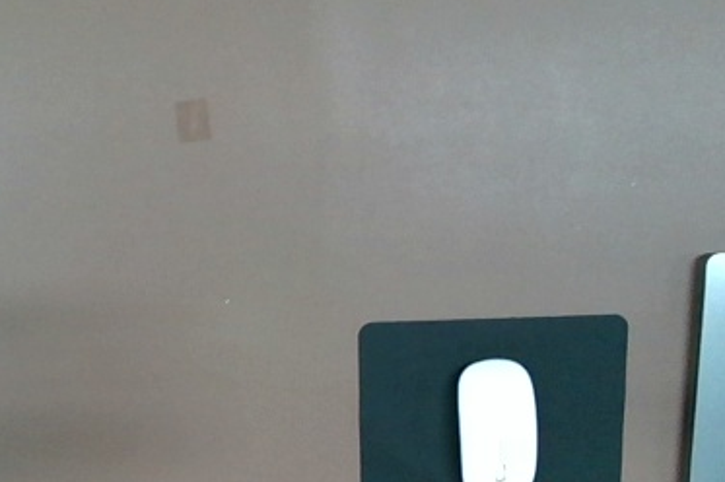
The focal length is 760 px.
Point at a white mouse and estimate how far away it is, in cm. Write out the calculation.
Location: (494, 387)
Edge pixels: (460, 430), (536, 426)
Size in pixels = √((536 - 460)² + (430 - 426)²) = 76 px
True size ≈ 5.8 cm
Distance from the camera = focal length × true size / size in pixels = 760 × 5.8 / 76 = 58.0 cm
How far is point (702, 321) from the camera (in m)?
0.569
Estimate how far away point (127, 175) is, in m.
0.563
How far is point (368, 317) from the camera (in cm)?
57.9
